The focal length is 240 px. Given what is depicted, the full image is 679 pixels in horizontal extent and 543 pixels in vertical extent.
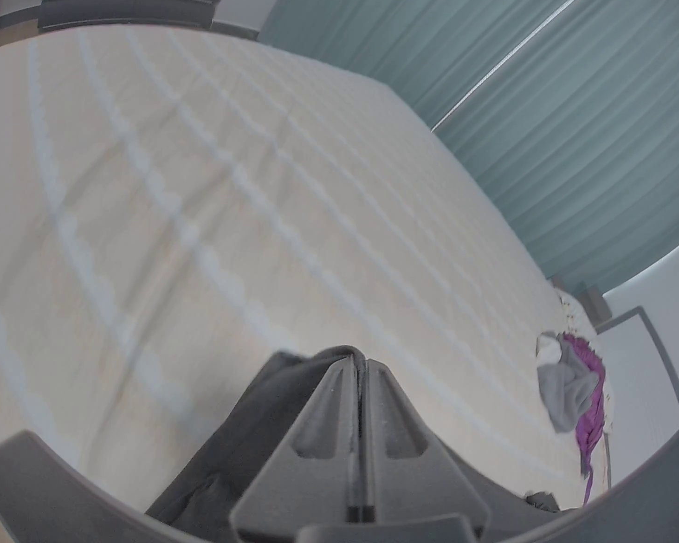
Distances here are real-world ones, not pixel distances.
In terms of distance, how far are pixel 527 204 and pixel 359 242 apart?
58.76 inches

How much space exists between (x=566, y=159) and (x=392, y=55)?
1.223m

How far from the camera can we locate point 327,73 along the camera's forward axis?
0.562 metres

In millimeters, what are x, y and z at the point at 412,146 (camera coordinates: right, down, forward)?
(210, -363, 624)

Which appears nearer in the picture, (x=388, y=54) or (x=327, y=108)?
(x=327, y=108)

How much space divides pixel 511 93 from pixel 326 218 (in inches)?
57.54

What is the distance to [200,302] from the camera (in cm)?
15.4

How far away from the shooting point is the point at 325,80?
0.511 m

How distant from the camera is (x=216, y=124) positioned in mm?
226

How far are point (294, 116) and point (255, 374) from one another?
35.3 centimetres

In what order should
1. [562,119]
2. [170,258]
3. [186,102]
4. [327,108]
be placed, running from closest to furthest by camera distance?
[170,258] → [186,102] → [327,108] → [562,119]

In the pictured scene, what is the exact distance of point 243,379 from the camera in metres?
0.149

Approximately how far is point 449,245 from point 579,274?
5.370ft

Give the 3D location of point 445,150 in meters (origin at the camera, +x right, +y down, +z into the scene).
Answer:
(0.488, -0.559, 0.962)

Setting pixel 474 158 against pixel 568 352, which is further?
pixel 474 158

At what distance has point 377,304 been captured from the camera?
0.808 feet

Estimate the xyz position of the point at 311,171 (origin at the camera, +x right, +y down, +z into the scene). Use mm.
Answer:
(-37, -125, 286)

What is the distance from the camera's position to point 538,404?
1.181 ft

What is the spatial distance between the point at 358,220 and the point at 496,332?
12.86 inches

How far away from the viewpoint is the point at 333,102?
0.451 m

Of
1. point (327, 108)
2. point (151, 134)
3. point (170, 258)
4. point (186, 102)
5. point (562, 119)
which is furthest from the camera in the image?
point (562, 119)

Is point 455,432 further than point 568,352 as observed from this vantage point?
No

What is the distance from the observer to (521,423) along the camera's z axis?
29.8cm
